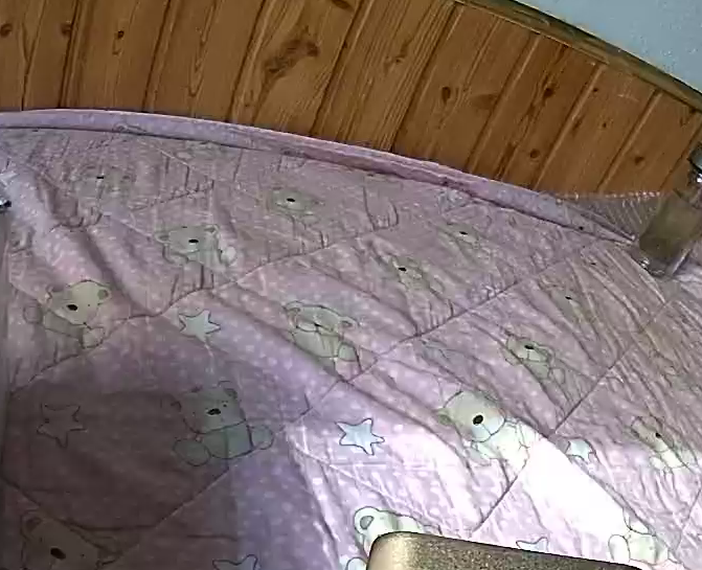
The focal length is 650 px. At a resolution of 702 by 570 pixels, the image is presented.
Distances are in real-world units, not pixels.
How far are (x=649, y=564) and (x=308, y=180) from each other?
0.48m

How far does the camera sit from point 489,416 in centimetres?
41.6

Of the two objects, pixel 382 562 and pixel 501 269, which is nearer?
pixel 382 562

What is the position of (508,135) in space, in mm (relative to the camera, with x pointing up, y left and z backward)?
(183, -177, -738)

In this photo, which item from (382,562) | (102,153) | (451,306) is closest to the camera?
(382,562)

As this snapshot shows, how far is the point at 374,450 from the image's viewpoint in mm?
375

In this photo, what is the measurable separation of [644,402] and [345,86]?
0.44 meters

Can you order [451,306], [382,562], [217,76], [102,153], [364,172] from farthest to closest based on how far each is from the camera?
1. [364,172]
2. [217,76]
3. [102,153]
4. [451,306]
5. [382,562]

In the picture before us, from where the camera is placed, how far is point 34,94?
1.985ft

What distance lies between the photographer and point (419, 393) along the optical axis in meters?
0.43

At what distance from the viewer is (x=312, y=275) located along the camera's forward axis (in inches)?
19.78

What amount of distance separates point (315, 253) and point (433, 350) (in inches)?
5.56

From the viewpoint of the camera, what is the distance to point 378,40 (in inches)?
25.52

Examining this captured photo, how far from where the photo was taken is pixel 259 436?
0.36 m

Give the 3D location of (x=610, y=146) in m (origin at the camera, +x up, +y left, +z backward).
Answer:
(0.189, -0.314, -0.762)

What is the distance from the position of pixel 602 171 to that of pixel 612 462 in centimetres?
47.1

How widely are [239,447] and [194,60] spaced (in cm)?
44.2

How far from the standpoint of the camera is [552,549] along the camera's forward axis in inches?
13.43

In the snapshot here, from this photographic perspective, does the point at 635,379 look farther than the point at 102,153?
No

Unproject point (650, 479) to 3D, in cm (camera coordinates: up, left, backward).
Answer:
(-13.8, -22.0, -42.1)

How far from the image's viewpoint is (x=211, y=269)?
48.5cm

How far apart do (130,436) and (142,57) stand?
43.5cm
